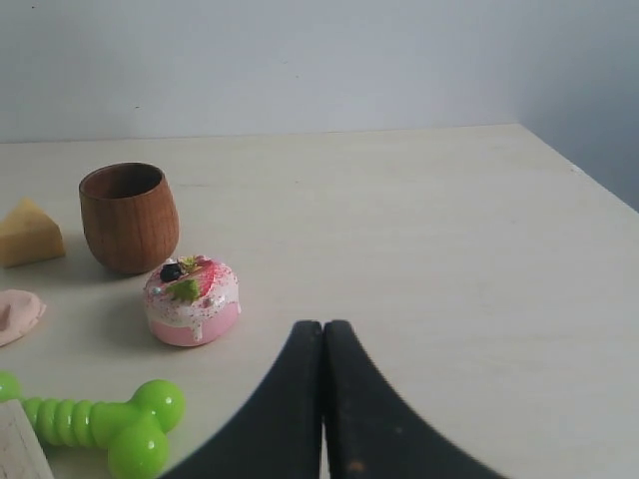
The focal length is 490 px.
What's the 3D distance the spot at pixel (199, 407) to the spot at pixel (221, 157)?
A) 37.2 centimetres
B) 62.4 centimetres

A

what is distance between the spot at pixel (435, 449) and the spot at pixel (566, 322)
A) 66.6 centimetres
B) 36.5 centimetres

B

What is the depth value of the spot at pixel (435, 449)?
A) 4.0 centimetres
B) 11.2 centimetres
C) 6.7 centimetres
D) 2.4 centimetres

C

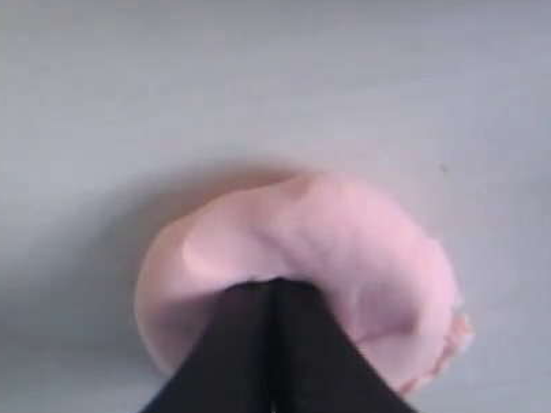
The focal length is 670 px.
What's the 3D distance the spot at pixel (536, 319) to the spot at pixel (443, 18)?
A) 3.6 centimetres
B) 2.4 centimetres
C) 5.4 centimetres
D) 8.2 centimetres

C

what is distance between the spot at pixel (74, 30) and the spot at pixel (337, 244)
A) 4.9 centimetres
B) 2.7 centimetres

A

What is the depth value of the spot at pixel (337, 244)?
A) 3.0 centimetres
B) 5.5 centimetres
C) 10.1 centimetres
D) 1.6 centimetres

C

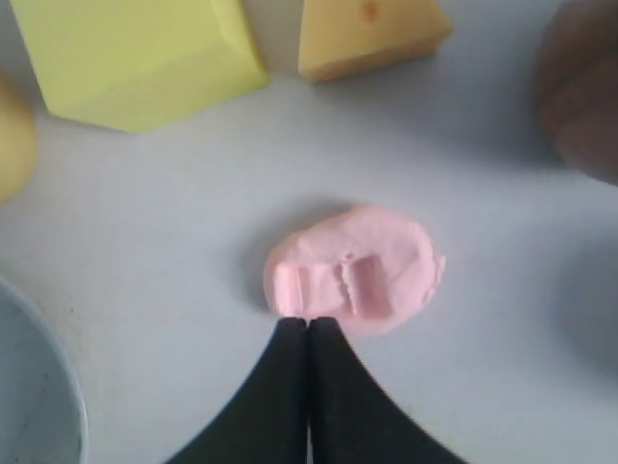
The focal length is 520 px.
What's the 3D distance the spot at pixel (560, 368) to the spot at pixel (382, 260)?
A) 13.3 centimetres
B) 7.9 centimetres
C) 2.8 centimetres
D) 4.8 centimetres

B

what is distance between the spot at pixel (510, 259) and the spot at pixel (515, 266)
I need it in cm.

0.3 centimetres.

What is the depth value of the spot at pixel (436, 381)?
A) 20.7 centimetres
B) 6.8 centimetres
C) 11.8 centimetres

A

